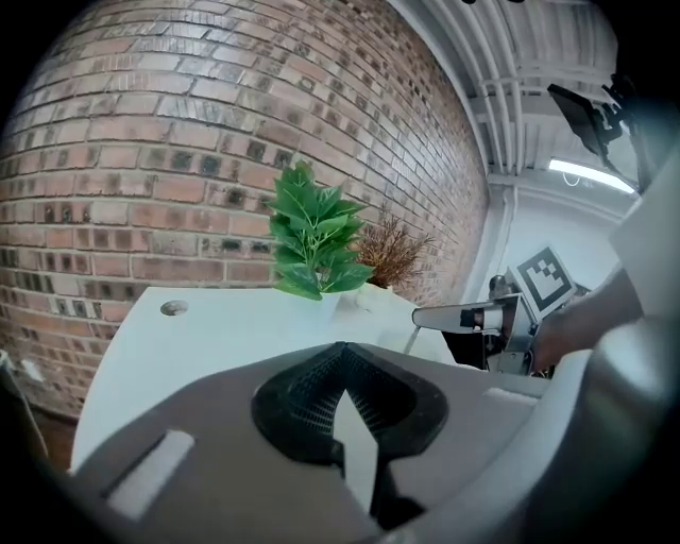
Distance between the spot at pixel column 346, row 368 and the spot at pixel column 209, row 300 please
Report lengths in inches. 13.8 in
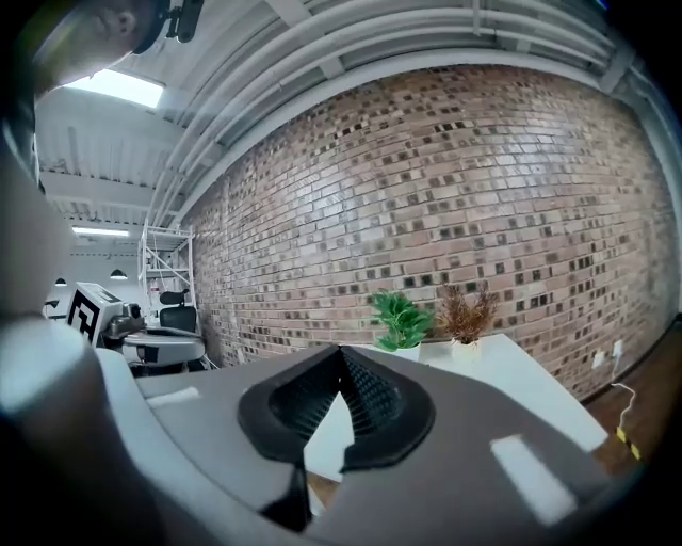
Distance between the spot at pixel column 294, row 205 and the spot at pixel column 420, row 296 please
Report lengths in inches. 33.4 in
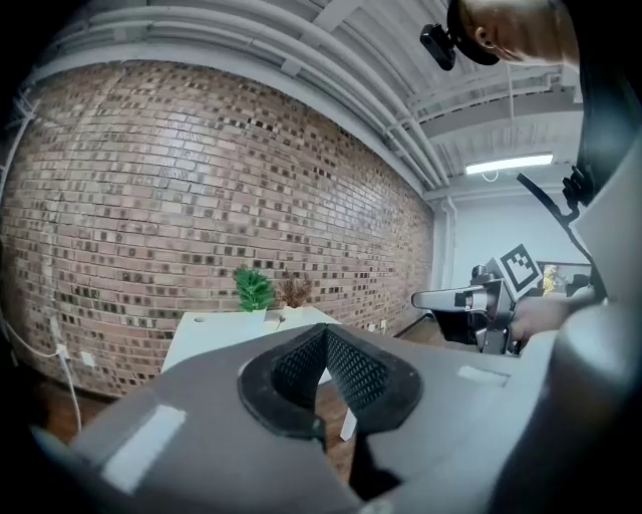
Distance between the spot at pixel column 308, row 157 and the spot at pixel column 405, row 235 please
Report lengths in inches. 63.9 in
